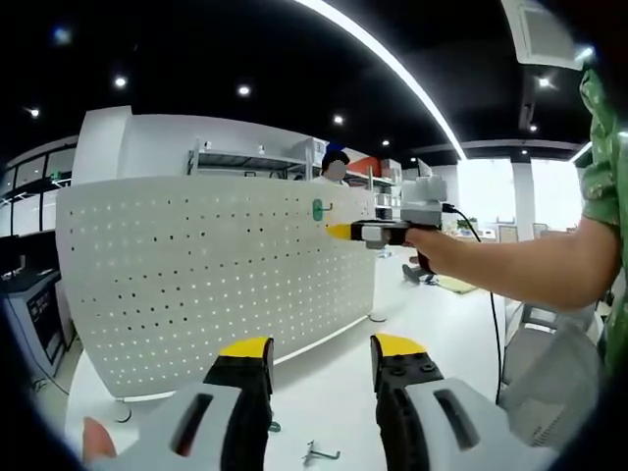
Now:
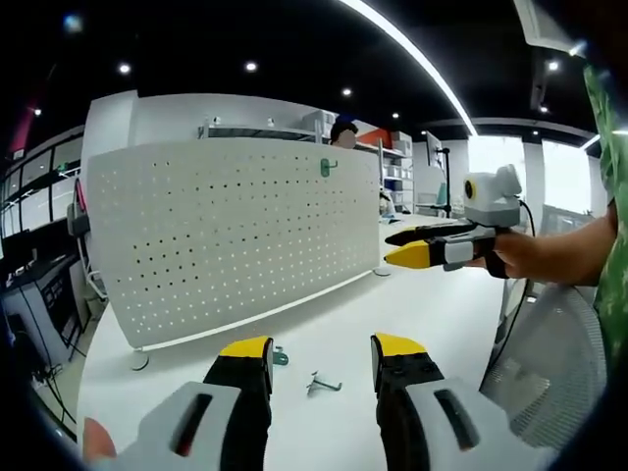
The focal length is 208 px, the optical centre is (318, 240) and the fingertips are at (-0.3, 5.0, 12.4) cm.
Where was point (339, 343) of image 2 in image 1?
[334, 406]
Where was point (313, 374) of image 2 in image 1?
[309, 444]
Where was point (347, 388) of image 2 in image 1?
[346, 455]
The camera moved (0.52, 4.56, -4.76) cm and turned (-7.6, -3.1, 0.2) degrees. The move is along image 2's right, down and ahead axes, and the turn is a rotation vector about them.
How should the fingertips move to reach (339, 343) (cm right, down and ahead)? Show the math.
Same point in image 1: (334, 406)
Lens distortion: too large to triangulate
Depth ≈ 33.8 cm
Right of the camera ≈ 3.6 cm
Down from the camera ≈ 18.5 cm
From the fingertips = (right, down, depth) − fingertips = (3.6, 18.5, 33.8) − (-0.3, 5.0, 12.4) = (3.9, 13.5, 21.4) cm
If I closed now, would that point be between the fingertips? no
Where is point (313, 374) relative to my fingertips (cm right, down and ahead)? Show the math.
Same point in image 1: (309, 444)
Lens distortion: too large to triangulate
Depth ≈ 25.7 cm
Right of the camera ≈ -0.8 cm
Down from the camera ≈ 19.6 cm
From the fingertips = (right, down, depth) − fingertips = (-0.8, 19.6, 25.7) − (-0.3, 5.0, 12.4) = (-0.5, 14.6, 13.3) cm
If I closed now, would that point be between the fingertips? no
